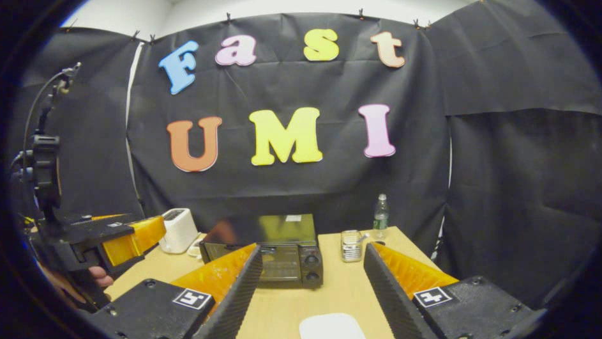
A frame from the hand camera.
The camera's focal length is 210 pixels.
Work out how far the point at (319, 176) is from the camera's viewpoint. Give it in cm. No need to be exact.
101

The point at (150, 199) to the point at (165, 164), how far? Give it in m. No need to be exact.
0.27

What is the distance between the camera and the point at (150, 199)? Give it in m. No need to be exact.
0.91

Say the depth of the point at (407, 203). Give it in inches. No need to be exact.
40

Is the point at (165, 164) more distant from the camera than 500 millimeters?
Yes.

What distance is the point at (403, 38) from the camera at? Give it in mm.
950

